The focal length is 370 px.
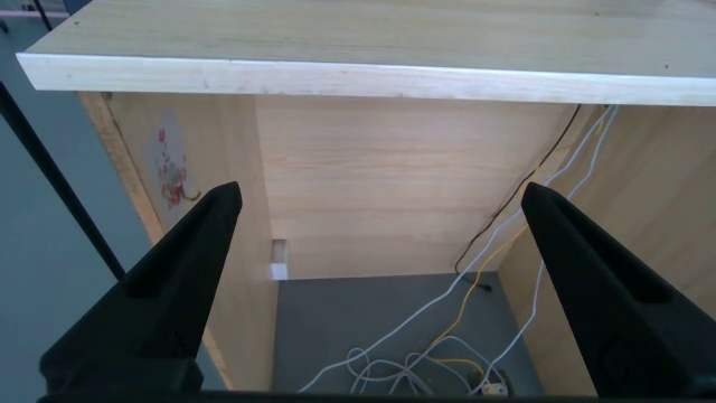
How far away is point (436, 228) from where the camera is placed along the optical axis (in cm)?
106.3

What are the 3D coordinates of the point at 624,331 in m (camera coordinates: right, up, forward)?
(0.061, -0.027, 0.083)

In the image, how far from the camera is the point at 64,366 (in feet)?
0.217

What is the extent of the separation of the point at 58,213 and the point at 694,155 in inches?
73.93

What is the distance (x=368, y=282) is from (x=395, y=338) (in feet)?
0.620

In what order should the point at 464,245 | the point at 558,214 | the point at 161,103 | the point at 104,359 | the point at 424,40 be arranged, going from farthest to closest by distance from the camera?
the point at 464,245 > the point at 161,103 > the point at 424,40 > the point at 558,214 > the point at 104,359

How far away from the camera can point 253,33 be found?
21.2 cm

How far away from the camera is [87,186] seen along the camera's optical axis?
57.88 inches

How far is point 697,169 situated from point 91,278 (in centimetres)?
163.5

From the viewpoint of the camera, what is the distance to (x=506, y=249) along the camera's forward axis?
116.1cm

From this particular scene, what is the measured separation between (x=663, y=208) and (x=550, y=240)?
76.4 cm

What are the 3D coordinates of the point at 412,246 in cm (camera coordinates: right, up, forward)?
(16.7, -10.1, 110.9)

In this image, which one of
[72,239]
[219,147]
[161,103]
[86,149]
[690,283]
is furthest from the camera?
[86,149]

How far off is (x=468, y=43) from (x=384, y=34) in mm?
50

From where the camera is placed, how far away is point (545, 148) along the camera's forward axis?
0.879 m

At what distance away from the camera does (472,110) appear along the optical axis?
78.6cm

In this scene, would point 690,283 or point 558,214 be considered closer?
point 558,214

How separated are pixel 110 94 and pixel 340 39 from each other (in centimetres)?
14.2

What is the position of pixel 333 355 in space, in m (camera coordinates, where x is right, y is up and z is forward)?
(-0.064, -0.399, 1.037)

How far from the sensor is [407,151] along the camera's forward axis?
2.776 feet

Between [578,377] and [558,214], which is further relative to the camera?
[578,377]

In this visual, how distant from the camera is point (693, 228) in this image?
2.089ft

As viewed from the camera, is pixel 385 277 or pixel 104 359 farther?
pixel 385 277
